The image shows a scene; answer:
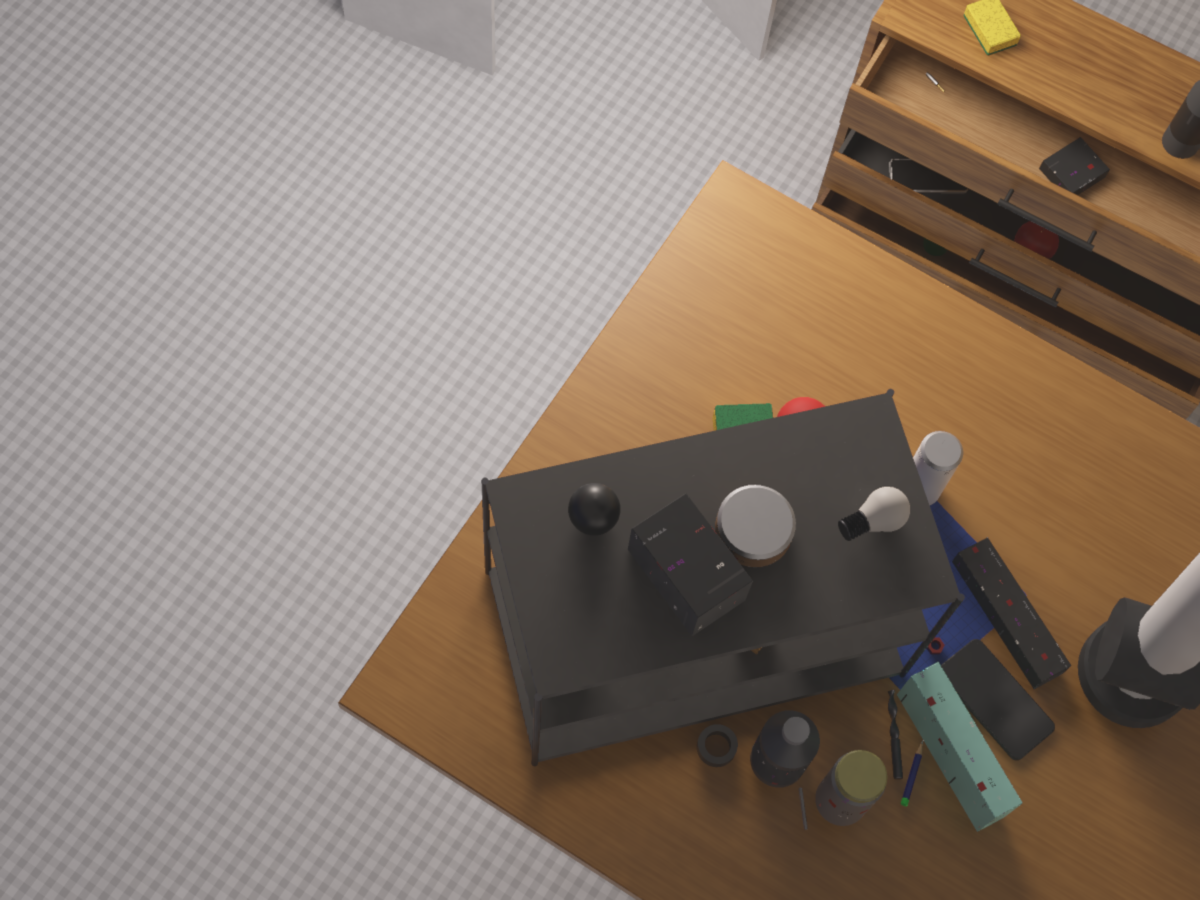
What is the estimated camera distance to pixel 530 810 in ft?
7.097

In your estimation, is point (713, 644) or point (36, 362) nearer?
point (713, 644)

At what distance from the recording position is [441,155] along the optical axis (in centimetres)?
356.4

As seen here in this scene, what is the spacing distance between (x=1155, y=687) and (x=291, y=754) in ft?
5.079

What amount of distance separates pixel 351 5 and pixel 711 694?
6.386 feet

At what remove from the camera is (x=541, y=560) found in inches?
76.72

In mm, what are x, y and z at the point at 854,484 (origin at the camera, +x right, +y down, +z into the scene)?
(282, 38, 1999)

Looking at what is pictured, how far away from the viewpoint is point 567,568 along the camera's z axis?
194.7 cm

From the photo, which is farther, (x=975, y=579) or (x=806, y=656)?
(x=975, y=579)

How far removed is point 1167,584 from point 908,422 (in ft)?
1.273

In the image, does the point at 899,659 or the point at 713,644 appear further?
the point at 899,659

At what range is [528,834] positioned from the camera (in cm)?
306.7

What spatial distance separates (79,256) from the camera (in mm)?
3443

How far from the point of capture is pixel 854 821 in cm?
215.2

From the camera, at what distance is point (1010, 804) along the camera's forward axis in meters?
2.102

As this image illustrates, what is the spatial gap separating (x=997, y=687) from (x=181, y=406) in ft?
5.635

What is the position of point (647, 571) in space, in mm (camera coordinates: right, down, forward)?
(51, 130, 1935)
